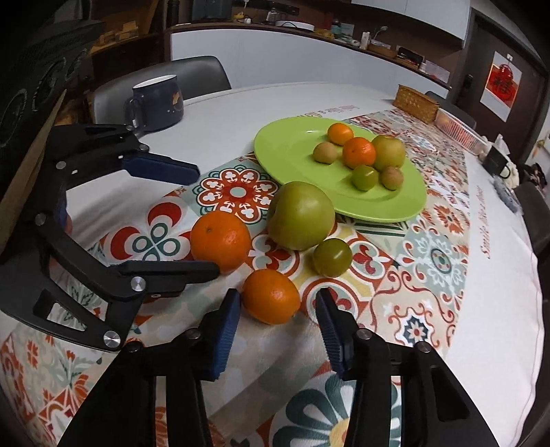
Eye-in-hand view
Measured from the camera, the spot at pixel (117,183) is 19.4 centimetres away.
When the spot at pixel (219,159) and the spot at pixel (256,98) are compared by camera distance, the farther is the spot at pixel (256,98).
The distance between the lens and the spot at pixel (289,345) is 11.9 centimetres.
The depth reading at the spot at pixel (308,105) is 39.4 centimetres.
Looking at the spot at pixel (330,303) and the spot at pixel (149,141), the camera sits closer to the spot at pixel (330,303).
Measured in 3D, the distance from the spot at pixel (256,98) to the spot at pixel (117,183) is 35.4 centimetres.
